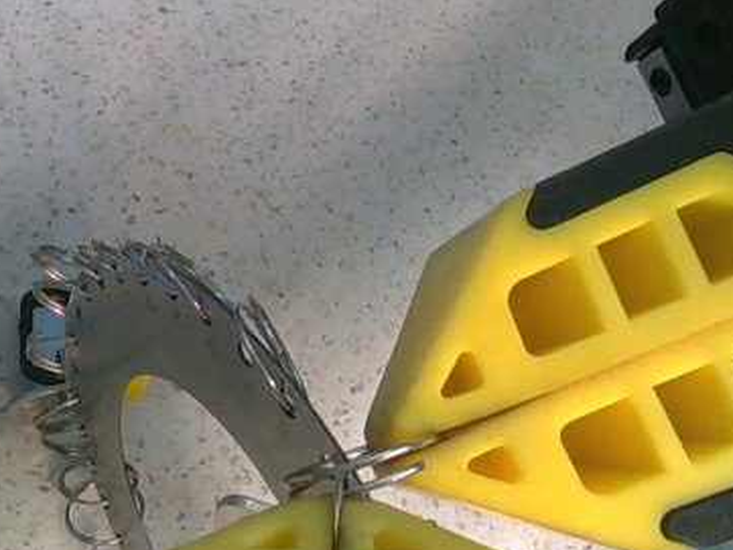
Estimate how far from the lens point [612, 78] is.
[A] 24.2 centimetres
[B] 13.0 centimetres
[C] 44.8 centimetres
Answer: C
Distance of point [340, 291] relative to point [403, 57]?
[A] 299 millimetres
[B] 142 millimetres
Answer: B
